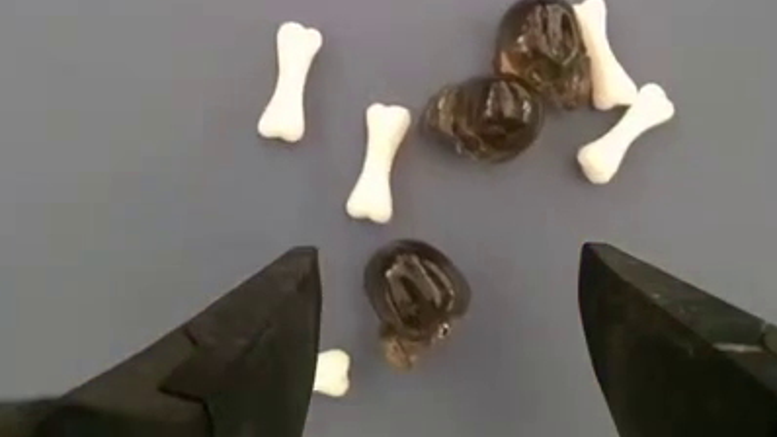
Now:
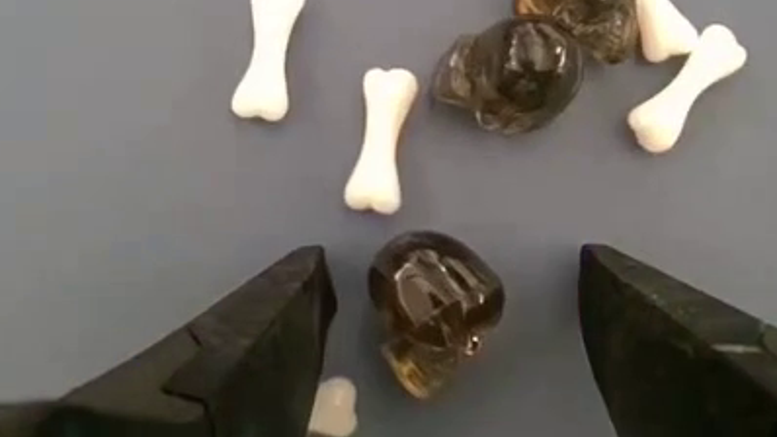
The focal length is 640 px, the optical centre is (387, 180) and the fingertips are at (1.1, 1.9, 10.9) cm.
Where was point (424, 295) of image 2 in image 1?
[407, 291]
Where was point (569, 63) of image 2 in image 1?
[532, 113]
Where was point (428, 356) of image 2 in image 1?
[408, 337]
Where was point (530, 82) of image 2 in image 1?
[500, 128]
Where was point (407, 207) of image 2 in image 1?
[396, 218]
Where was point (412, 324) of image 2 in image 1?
[396, 313]
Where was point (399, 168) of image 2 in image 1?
[392, 186]
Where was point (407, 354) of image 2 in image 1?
[391, 335]
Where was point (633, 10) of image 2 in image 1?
[588, 70]
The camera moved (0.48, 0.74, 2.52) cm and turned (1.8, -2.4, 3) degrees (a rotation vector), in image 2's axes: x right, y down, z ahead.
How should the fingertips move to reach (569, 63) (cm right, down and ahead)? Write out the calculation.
In image 1: (532, 113)
Lens distortion: small
Corrected for the turn = (532, 113) rotated by (-1.8, 2.4, -3) degrees = (557, 124)
Parallax in y = 124 - 63 = 61 px
Pixels from centre = 124 - 180 = -56 px
Depth = (focal length * move down - pixels from centre * move ahead) / parallax = (640 * 0.74 - (-56) * 2.52) / 61 = (473.6 - (-141.12)) / 61 = 614.72 / 61 = 10.1 cm
Right of the camera = (x - centre x) * depth / focal length = (569 - 387) * 10.1 / 640 = 2.9 cm
Down from the camera = (y - centre y) * depth / focal length = (63 - 180) * 10.1 / 640 = -1.8 cm
Offset = (right, down, depth) - fingertips = (2.9, -1.8, 10.1) - (1.1, 1.9, 10.9) = (1.8, -3.7, -0.8) cm
Between the fingers? no
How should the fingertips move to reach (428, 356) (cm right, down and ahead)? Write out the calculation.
In image 1: (408, 337)
Lens distortion: small
Corrected for the turn = (408, 337) rotated by (-1.8, 2.4, -3) degrees = (444, 357)
Parallax in x = 444 - 428 = 16 px
Pixels from centre = 444 - 387 = 57 px
Depth = (focal length * move right - pixels from centre * move ahead) / parallax = (640 * 0.48 - 57 * 2.52) / 16 = (307.2 - 143.64) / 16 = 163.56 / 16 = 10.2 cm
Right of the camera = (x - centre x) * depth / focal length = (428 - 387) * 10.2 / 640 = 0.7 cm
Down from the camera = (y - centre y) * depth / focal length = (356 - 180) * 10.2 / 640 = 2.8 cm
Offset = (right, down, depth) - fingertips = (0.7, 2.8, 10.2) - (1.1, 1.9, 10.9) = (-0.4, 0.9, -0.7) cm
Between the fingers? yes
